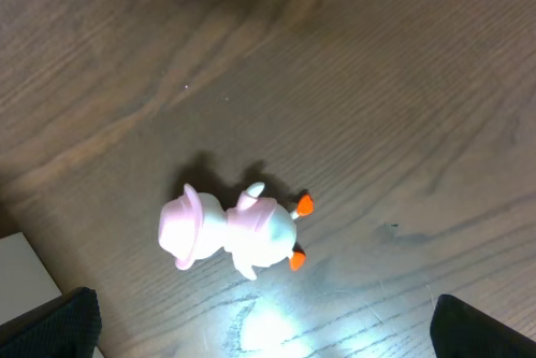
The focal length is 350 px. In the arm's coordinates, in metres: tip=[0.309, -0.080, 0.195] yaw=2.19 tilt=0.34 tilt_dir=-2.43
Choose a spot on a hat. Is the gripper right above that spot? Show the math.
Hat: pixel (183, 211)
Going straight down, the gripper lands at: (268, 220)
Offset right in the image ≈ -0.063 m
Offset up in the image ≈ 0.007 m
Image right, in the arm's axes = (cos(yaw), sin(yaw)) = (cos(2.19), sin(2.19)) = (-0.580, 0.814)
Image up, in the arm's axes = (-sin(yaw), cos(yaw)) = (-0.814, -0.580)
Move = offset right × image right + offset up × image up = -0.063 × (-0.580, 0.814) + 0.007 × (-0.814, -0.580) = (0.031, -0.055) m
Target = tip + move = (0.309, -0.080) + (0.031, -0.055) = (0.340, -0.135) m
Length of the move = √(0.031² + (-0.055)²) = 0.063 m
Lined up (within 0.02 m)? 0.063 ≥ 0.02, so no
